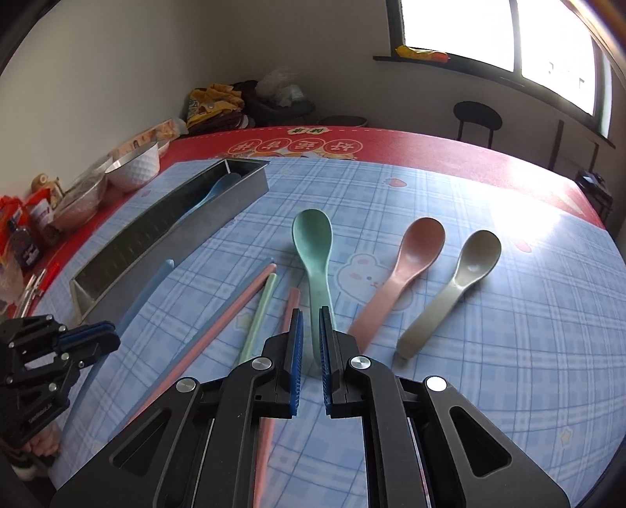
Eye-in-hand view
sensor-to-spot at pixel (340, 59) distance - 87.3 cm
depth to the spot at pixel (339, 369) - 7.8 cm
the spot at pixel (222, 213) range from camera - 25.9 cm
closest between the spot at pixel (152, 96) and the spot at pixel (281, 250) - the spot at pixel (281, 250)
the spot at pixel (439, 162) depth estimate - 33.7 cm
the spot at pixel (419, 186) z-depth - 28.5 cm
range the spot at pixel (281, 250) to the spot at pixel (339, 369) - 16.2 cm
